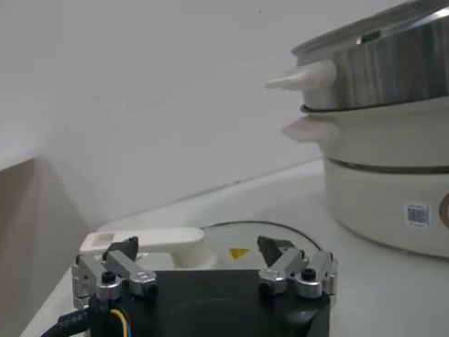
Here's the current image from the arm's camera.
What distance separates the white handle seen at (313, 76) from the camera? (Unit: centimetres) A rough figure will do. The depth is 28 cm.
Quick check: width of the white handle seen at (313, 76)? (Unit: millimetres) My estimate is 25 mm.
